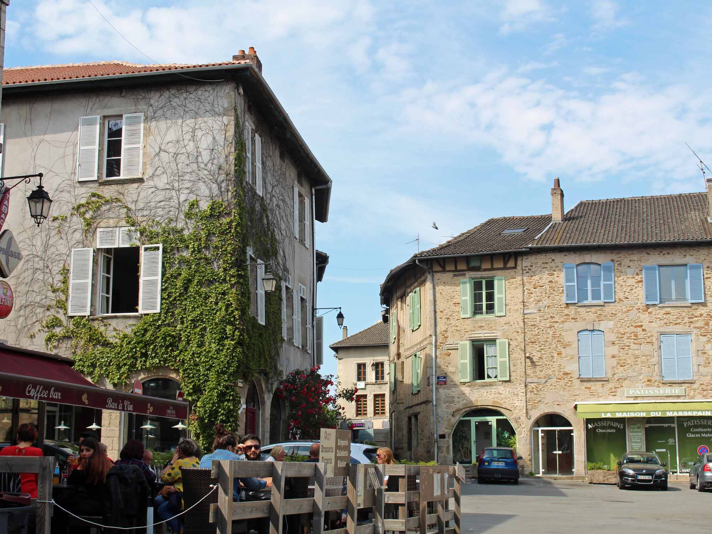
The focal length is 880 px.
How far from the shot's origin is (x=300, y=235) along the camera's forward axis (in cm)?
2410

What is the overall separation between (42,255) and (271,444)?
6.24 metres

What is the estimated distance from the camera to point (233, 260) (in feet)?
58.1

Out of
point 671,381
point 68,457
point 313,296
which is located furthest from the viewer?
point 671,381

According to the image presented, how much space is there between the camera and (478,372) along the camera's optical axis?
106 feet

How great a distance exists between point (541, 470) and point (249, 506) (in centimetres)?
2576

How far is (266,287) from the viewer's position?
17715mm

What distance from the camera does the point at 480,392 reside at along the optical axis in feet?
105

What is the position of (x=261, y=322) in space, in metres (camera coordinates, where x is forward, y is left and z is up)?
(19.20, 2.06, -1.19)

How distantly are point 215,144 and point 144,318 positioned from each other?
3.85 meters

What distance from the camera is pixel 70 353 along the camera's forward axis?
17.9 meters

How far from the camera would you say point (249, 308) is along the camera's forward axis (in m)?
18.3

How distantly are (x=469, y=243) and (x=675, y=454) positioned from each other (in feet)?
34.2

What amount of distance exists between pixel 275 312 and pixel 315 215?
24.8ft

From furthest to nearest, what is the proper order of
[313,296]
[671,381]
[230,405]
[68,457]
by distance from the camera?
[671,381] > [313,296] > [230,405] > [68,457]

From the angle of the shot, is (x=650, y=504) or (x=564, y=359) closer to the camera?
(x=650, y=504)

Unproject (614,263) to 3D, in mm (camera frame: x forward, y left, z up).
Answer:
(31058, -9124, 119)

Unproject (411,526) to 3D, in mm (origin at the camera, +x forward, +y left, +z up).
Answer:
(10047, -630, -2950)

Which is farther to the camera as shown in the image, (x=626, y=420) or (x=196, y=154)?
(x=626, y=420)

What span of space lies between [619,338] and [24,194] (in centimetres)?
2059

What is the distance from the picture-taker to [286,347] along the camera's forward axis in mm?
21543

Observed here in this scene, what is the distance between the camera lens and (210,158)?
59.9 ft

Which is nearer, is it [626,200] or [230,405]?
[230,405]
